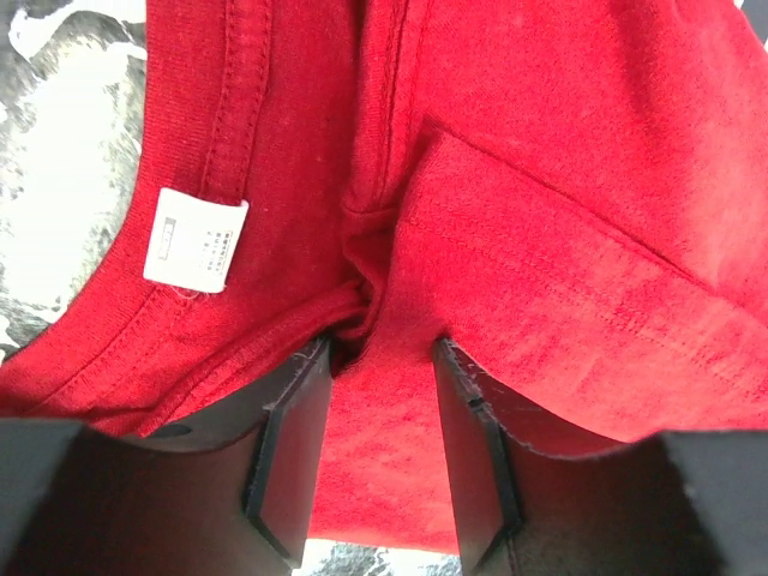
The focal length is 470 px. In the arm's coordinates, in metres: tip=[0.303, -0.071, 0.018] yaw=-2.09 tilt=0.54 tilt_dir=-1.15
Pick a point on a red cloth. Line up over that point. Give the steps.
Red cloth: at (547, 201)
Spot straight below the gripper: (377, 349)
Offset right in the image ≈ 0.056 m
Offset up in the image ≈ 0.045 m
Image right, in the arm's axes = (cos(yaw), sin(yaw)) = (cos(-2.09), sin(-2.09)) = (-0.496, -0.868)
Image up, in the arm's axes = (-sin(yaw), cos(yaw)) = (0.868, -0.496)
Move = offset right · image right + offset up · image up = 0.056 · (-0.496, -0.868) + 0.045 · (0.868, -0.496) = (0.011, -0.071) m
New position = tip + move = (0.303, -0.071) + (0.011, -0.071) = (0.314, -0.142) m
Distance to move = √(0.011² + (-0.071)²) = 0.072 m
Lined up before moving (within 0.02 m)? 0.072 ≥ 0.02, so no
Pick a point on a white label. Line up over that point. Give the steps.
White label: at (196, 233)
Spot straight below the gripper: (377, 349)
Offset right in the image ≈ -0.049 m
Offset up in the image ≈ 0.043 m
Image right, in the arm's axes = (cos(yaw), sin(yaw)) = (cos(-2.09), sin(-2.09)) = (-0.496, -0.868)
Image up, in the arm's axes = (-sin(yaw), cos(yaw)) = (0.868, -0.496)
Move = offset right · image right + offset up · image up = -0.049 · (-0.496, -0.868) + 0.043 · (0.868, -0.496) = (0.062, 0.021) m
New position = tip + move = (0.303, -0.071) + (0.062, 0.021) = (0.365, -0.050) m
Distance to move = √(0.062² + 0.021²) = 0.065 m
Lined up before moving (within 0.02 m)? 0.065 ≥ 0.02, so no
